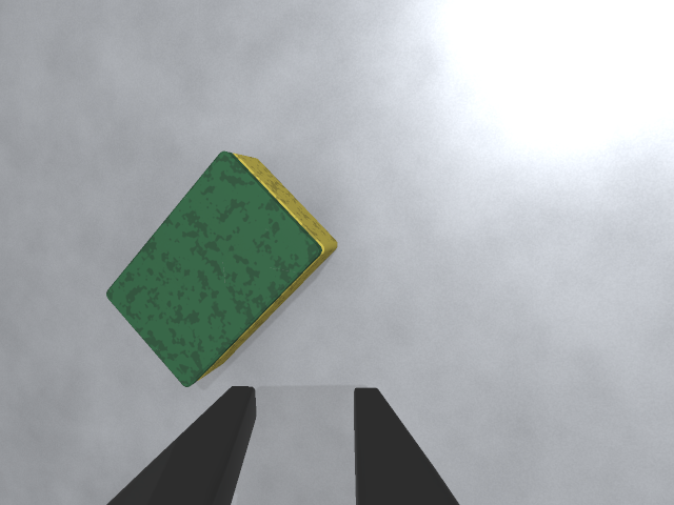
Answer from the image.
So is the point at (367, 303) closer to the fingertips, or the point at (286, 31)?
=> point at (367, 303)
I want to touch the sponge at pixel (219, 266). How should I move, in my own frame in cm? No need to be exact. Just the number. Count right and up and forward as positive.
=> [-4, 1, 7]
I need the distance between the fingertips and the point at (362, 282). Measure in cm. No need to be exact. Just the number.
=> 9
